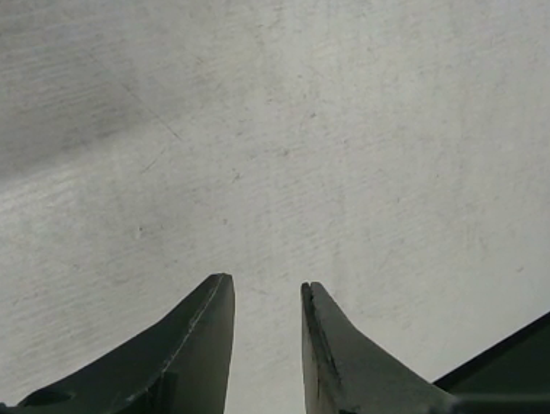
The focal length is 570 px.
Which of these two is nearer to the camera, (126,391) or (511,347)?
(126,391)

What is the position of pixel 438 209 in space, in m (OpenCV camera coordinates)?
(0.091, 0.002, 0.315)

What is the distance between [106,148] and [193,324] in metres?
0.122

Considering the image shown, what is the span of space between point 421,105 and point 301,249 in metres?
0.092

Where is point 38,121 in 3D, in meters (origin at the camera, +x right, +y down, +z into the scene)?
(-0.080, -0.029, 0.195)

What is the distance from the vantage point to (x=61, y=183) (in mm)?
207

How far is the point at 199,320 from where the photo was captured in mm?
109

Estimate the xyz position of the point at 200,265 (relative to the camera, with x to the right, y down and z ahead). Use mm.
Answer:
(-32, 25, 249)

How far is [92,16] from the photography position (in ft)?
0.631

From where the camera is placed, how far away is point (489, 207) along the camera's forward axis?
0.337 meters

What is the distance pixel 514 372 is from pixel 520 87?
23.2 centimetres

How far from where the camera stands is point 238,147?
238 millimetres

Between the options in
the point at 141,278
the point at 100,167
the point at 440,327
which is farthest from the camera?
the point at 440,327

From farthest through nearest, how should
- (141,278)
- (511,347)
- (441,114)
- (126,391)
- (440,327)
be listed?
1. (511,347)
2. (440,327)
3. (441,114)
4. (141,278)
5. (126,391)

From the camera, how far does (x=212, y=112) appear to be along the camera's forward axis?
0.227 metres

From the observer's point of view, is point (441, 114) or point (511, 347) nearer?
point (441, 114)

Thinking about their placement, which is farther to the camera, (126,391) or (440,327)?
(440,327)

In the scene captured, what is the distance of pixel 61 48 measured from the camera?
0.191 m

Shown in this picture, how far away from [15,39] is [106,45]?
29 mm

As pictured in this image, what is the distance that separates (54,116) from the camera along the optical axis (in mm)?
197

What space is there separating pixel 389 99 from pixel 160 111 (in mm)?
112

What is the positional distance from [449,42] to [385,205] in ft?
0.278

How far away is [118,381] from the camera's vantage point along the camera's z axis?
0.080m
